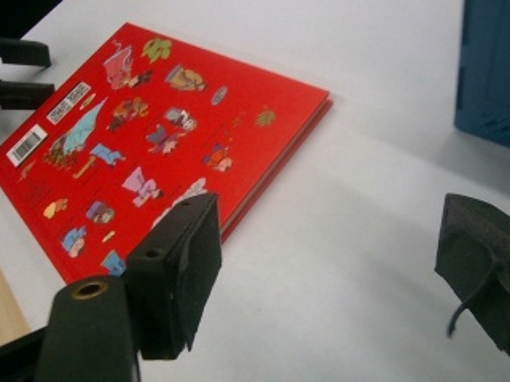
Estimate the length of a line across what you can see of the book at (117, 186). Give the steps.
Real size ≈ 17.6 cm
Opposite edges: (48, 256), (242, 62)
Apparent size = sqrt((242 - 48)^2 + (256 - 62)^2) = 274 px
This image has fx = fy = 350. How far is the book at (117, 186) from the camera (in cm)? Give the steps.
Distance from the camera = focal length * real size / apparent size = 350 * 17.6 / 274 = 22.5 cm
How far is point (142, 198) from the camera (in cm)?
21.0
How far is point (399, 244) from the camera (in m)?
0.155
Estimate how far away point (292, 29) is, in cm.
25.0
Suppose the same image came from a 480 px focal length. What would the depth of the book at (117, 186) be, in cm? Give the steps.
Distance from the camera = focal length * real size / apparent size = 480 * 17.6 / 274 = 30.8 cm
